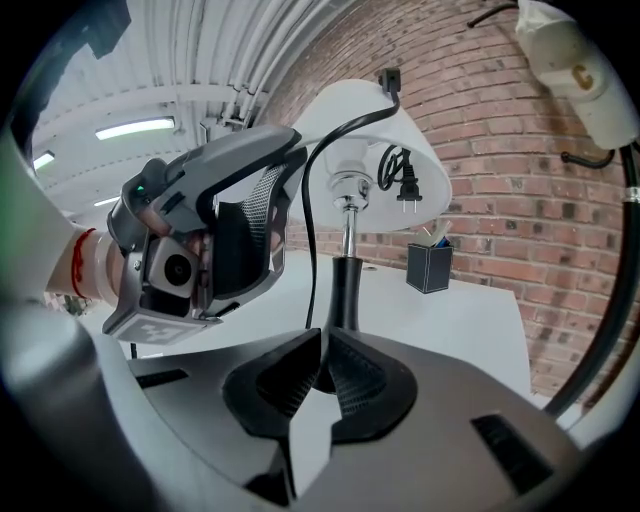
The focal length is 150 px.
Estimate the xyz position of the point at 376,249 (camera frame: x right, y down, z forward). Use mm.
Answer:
(245, -20, 642)

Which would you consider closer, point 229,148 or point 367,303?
point 229,148

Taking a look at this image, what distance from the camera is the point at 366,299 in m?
0.355

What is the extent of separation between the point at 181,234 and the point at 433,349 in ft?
1.112

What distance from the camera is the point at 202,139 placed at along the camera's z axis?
1835mm

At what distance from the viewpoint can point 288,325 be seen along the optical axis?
0.910 ft

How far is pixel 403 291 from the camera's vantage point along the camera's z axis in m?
0.368

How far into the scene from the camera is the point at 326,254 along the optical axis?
938 millimetres

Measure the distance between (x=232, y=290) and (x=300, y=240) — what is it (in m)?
1.093

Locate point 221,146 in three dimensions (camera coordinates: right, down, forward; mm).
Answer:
(-73, -79, 85)

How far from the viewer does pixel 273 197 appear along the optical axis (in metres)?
0.111

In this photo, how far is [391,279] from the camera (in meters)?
0.458

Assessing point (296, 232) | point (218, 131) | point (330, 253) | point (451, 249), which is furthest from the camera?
point (218, 131)

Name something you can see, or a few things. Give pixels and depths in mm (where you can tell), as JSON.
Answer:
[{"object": "black stem", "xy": [346, 291]}, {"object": "shade", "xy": [345, 103]}, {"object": "small black pen holder", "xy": [429, 267], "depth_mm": 318}]

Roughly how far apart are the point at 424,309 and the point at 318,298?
0.825 feet

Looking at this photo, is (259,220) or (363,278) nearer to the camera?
(259,220)

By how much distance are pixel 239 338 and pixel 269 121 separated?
2045 millimetres

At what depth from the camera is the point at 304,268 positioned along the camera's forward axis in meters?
0.673
